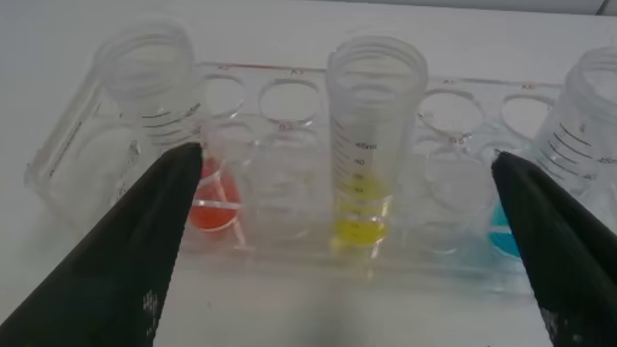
Question: Seen from the camera, which is farther off, the blue-pigment test tube at pixel (603, 137) or the surface at (230, 86)?
Answer: Of the pair the blue-pigment test tube at pixel (603, 137) and the surface at (230, 86), the one farther out is the surface at (230, 86).

Question: For this image, determine the depth of the red-orange tube at pixel (153, 113).
Answer: The red-orange tube at pixel (153, 113) has a depth from the camera of 12.8 cm.

Question: how far is the red-orange tube at pixel (153, 113) from the blue-pigment test tube at pixel (603, 137) in real life
Answer: distance from the blue-pigment test tube at pixel (603, 137) to the red-orange tube at pixel (153, 113) is roughly 13.9 cm

Question: Say which is more distant from the camera: the surface at (521, 134) or the surface at (100, 303).
Answer: In terms of distance to the camera, between the surface at (521, 134) and the surface at (100, 303) the larger belongs to the surface at (521, 134).

